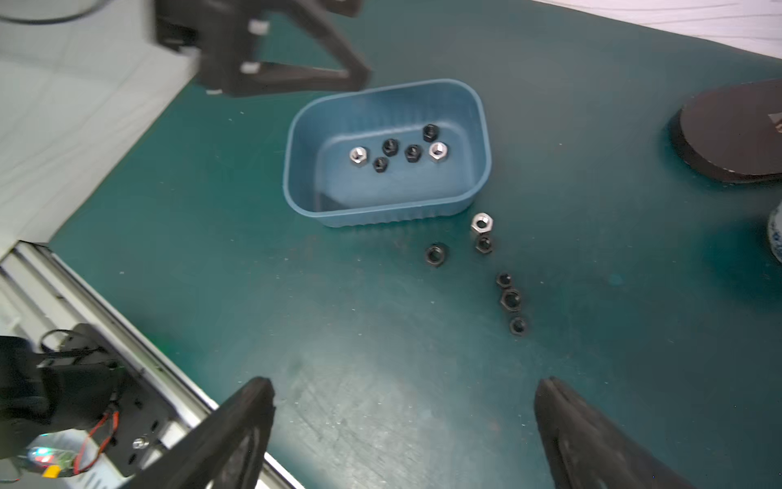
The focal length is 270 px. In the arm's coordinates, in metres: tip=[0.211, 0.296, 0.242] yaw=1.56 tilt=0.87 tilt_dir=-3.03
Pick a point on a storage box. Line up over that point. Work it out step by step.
Storage box: pixel (381, 216)
Spot straight below the gripper: (425, 373)
Error right in the picture ≈ -0.049 m
Error up in the picture ≈ 0.168 m
Picture right, in the arm's axes = (cos(yaw), sin(yaw)) = (cos(1.56), sin(1.56)) = (0.011, 1.000)
Picture up, in the arm's axes = (-sin(yaw), cos(yaw)) = (-1.000, 0.011)
Move = error right · picture right + error up · picture up = -0.049 · (0.011, 1.000) + 0.168 · (-1.000, 0.011) = (-0.169, -0.047) m
Target = tip + move = (0.211, 0.296) + (-0.169, -0.047) = (0.042, 0.249) m
Length of the move = √((-0.169)² + (-0.047)²) = 0.175 m
Already lined up (within 0.02 m)? 0.175 ≥ 0.02, so no
